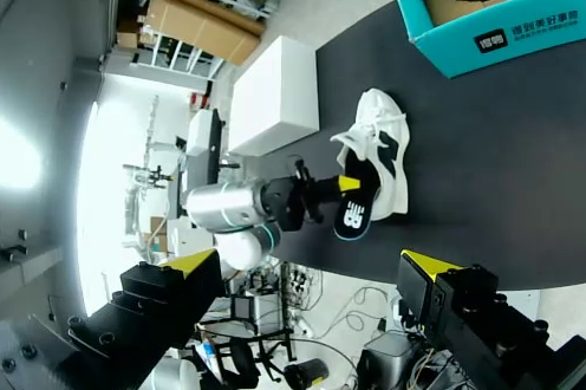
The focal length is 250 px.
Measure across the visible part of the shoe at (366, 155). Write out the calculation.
True span ≈ 14.8 cm
Opposite edges: (339, 162), (407, 146)
Apparent span = √((407 − 339)² + (162 − 146)²) = 70 px
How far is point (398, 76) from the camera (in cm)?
53.3
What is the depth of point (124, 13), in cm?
303.5
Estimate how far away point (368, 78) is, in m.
0.607
